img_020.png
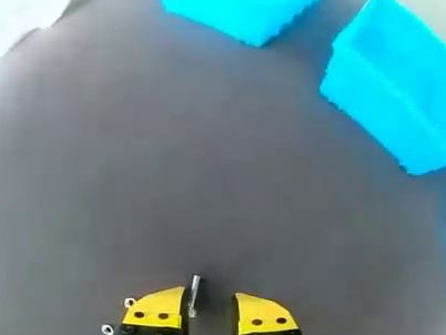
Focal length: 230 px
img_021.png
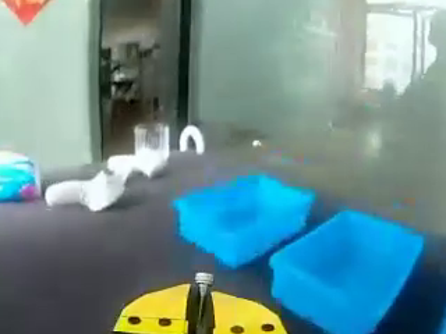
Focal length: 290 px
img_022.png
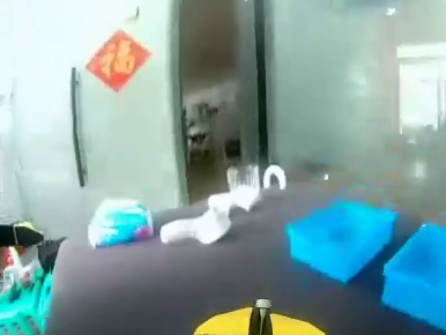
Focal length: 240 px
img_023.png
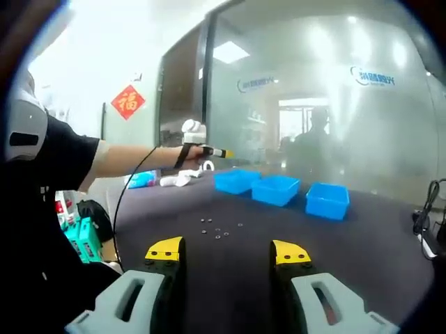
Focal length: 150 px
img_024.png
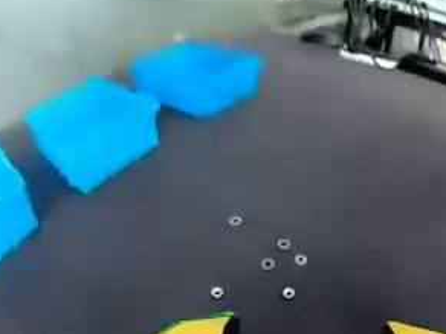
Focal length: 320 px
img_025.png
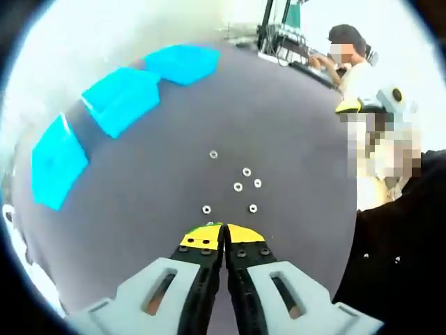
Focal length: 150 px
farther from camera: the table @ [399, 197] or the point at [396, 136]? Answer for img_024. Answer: point at [396, 136]
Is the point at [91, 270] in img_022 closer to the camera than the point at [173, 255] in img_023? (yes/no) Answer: no
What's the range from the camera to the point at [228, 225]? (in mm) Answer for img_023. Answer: 307
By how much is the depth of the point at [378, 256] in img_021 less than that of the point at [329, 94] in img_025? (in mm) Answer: 65
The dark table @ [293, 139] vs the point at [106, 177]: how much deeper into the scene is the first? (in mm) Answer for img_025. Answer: 78
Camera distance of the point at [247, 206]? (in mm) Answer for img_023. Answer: 408
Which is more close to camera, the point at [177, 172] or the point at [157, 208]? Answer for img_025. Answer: point at [157, 208]
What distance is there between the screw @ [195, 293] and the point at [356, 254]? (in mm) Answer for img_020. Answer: 105
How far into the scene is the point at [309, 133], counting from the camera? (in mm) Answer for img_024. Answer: 370
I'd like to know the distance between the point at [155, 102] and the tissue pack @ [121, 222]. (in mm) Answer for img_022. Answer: 1276
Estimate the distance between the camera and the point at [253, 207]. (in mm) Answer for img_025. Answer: 159
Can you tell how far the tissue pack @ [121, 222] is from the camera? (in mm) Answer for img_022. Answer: 457
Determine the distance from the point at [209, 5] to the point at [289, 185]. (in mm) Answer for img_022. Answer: 1141
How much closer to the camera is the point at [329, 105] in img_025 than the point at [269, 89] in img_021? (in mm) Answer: 302
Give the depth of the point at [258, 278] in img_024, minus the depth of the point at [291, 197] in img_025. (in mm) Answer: 50
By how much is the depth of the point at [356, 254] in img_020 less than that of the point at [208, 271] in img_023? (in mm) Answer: 44
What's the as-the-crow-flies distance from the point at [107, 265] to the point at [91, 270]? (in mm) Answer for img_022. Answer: 34
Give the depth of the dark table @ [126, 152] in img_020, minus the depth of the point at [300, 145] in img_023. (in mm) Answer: -486
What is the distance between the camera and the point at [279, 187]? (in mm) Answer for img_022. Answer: 741
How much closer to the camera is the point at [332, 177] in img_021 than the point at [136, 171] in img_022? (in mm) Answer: 1035
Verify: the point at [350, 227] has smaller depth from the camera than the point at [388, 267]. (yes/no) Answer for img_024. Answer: no
